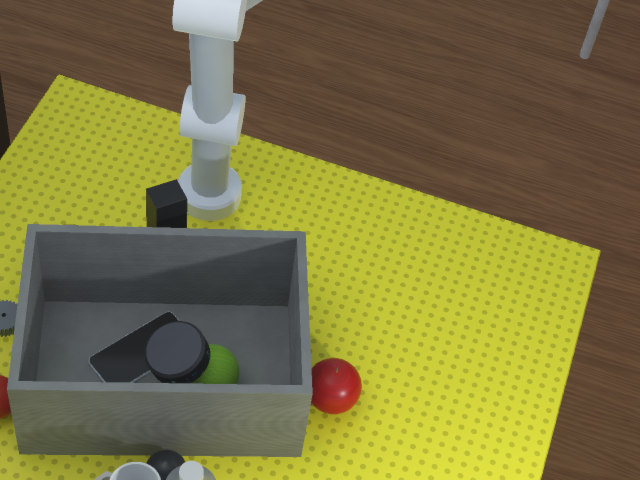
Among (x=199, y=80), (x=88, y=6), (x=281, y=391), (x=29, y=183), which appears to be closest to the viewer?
(x=281, y=391)

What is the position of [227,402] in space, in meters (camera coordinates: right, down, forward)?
(-0.118, 0.207, 1.638)

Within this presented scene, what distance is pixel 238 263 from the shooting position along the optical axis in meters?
1.819

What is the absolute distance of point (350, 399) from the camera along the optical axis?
176.7 cm

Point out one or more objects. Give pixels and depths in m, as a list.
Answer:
- can [177,353]: 1.721 m

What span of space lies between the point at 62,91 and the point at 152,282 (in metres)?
0.458

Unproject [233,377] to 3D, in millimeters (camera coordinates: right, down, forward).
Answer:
(-119, 188, 1761)

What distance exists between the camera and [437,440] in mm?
1800

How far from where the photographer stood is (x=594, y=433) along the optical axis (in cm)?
284.5

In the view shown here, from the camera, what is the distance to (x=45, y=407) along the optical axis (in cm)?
163.0

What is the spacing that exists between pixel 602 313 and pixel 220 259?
1.485 meters

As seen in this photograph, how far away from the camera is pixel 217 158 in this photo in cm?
190.9

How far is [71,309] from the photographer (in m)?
1.870

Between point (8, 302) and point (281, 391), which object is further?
point (8, 302)

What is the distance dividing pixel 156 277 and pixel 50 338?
0.573 feet

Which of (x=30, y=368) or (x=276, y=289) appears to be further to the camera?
(x=276, y=289)

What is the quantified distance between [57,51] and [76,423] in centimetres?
191.9

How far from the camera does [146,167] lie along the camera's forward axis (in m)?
2.050
